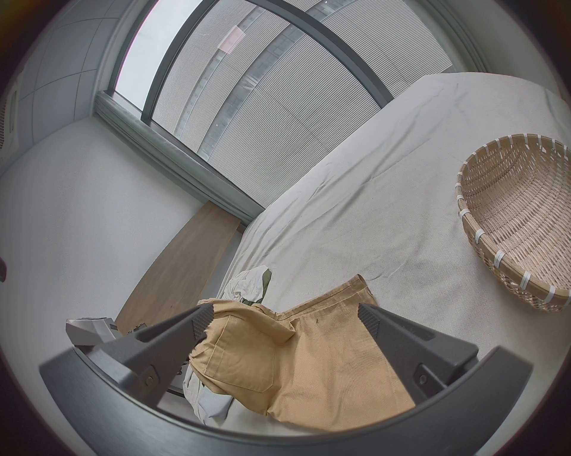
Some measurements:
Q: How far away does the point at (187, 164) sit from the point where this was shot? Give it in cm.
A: The depth is 114.7 centimetres.
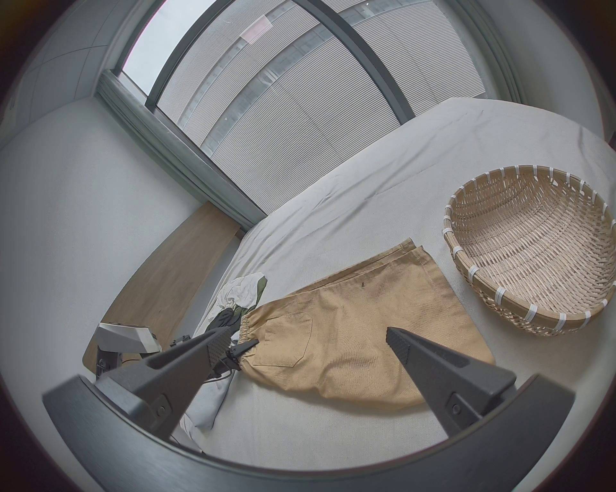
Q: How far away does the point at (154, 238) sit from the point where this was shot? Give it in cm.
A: The depth is 91.1 centimetres.
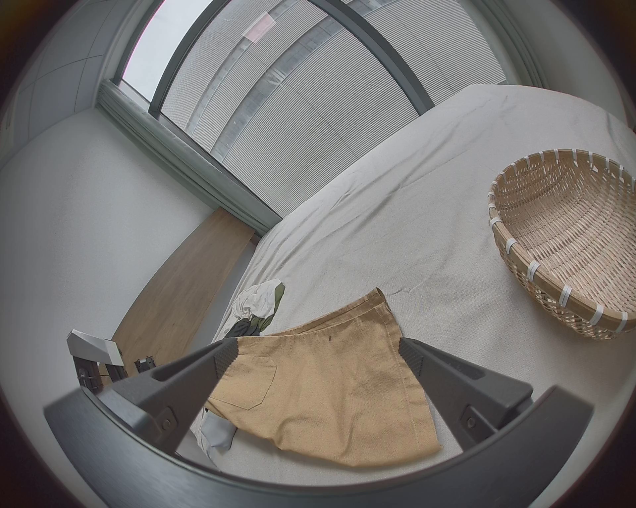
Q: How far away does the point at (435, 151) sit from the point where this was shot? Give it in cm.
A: The depth is 42.0 centimetres.
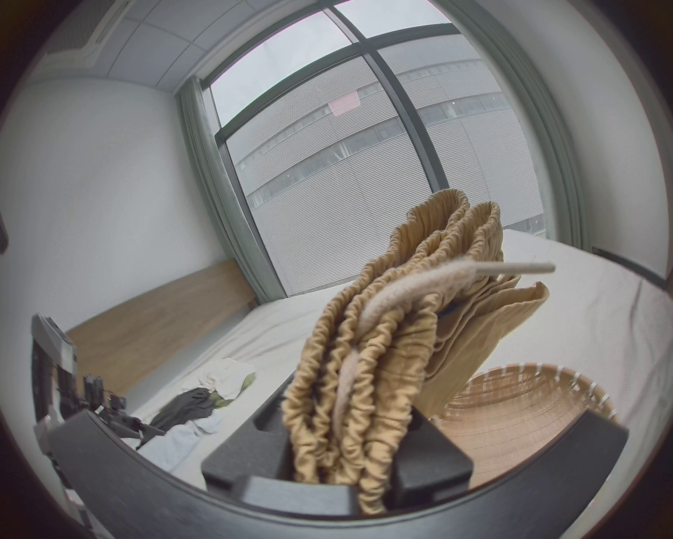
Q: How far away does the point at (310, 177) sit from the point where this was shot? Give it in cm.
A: The depth is 123.3 centimetres.
